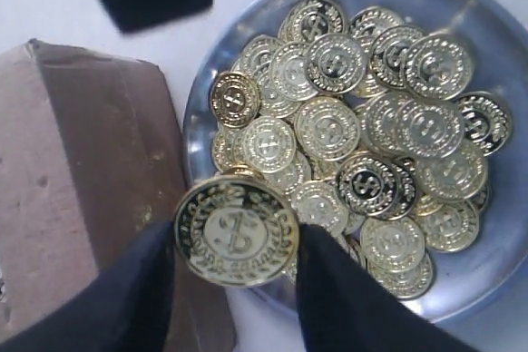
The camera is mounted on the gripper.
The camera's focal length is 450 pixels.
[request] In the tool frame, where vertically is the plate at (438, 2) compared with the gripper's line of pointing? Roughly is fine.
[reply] up 55mm
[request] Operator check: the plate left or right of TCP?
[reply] right
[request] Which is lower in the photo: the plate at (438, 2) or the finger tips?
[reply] the finger tips
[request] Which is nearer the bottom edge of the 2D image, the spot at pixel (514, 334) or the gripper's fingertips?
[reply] the spot at pixel (514, 334)
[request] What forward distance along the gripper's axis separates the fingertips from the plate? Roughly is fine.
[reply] 140mm
